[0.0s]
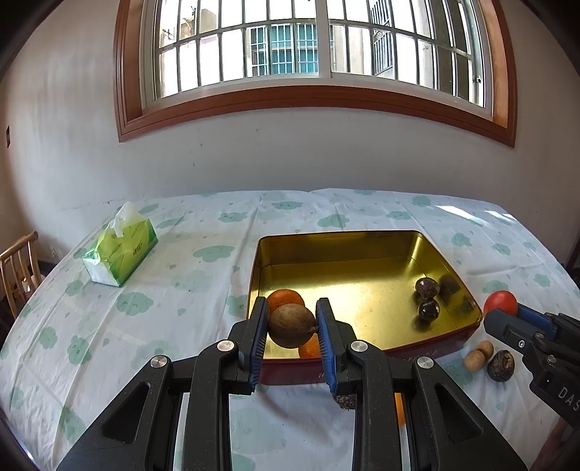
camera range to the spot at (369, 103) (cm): 51
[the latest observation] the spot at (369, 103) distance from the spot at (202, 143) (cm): 52
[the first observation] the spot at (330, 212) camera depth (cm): 45
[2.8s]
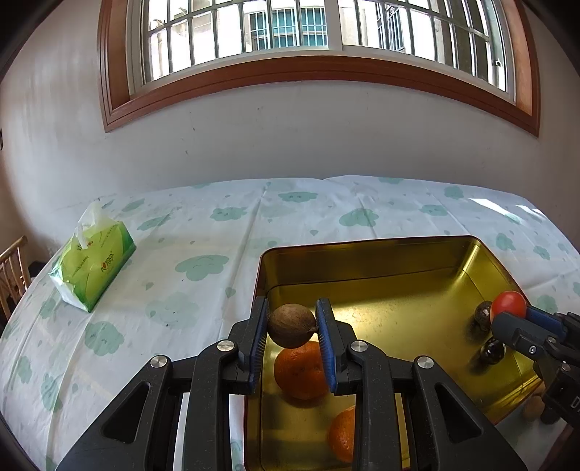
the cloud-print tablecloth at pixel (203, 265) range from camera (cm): 25
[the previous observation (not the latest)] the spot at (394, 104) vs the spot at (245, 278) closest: spot at (245, 278)
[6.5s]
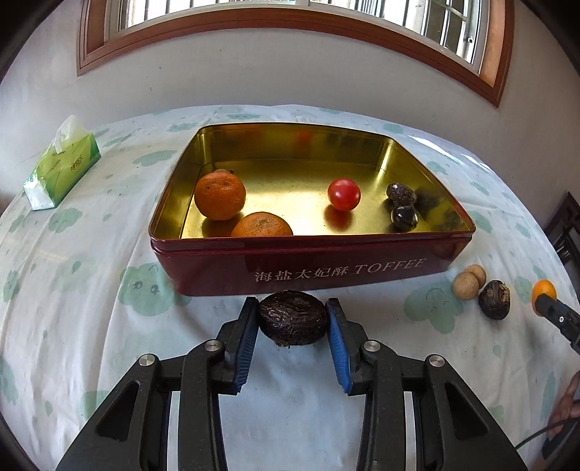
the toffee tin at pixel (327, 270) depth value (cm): 13
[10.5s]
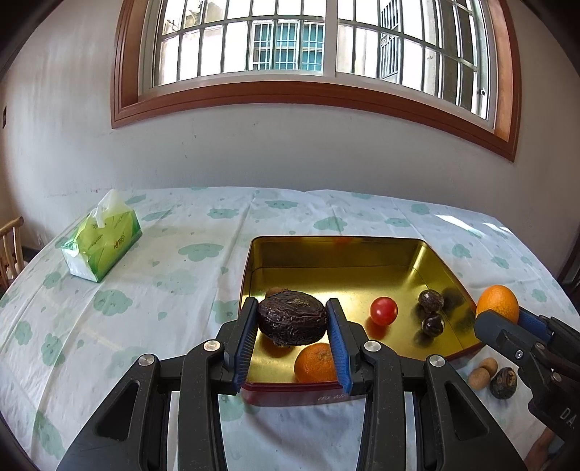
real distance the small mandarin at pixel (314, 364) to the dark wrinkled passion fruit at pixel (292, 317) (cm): 7
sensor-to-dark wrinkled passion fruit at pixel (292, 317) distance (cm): 10
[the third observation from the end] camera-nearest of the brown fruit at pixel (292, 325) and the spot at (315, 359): brown fruit at pixel (292, 325)
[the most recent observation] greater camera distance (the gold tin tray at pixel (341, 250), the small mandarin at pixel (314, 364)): gold tin tray
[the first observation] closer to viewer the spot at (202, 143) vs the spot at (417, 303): spot at (417, 303)
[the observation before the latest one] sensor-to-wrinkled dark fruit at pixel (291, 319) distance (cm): 10
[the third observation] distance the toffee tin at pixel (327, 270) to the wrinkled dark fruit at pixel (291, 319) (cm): 4
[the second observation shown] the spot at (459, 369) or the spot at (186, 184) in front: spot at (459, 369)
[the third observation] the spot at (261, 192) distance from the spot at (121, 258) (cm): 14
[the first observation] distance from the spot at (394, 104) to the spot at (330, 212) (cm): 41
